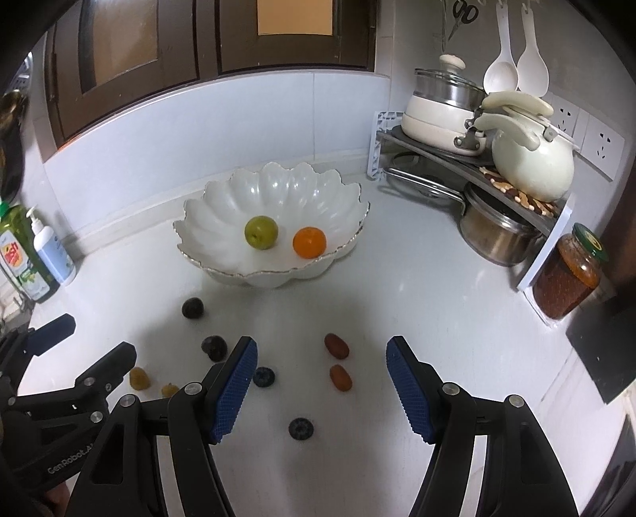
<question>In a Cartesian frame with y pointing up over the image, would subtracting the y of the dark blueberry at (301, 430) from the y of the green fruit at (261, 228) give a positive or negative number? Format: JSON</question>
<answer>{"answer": "positive"}</answer>
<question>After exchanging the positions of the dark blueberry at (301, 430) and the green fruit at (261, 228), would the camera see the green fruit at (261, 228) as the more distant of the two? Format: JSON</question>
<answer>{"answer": "no"}</answer>
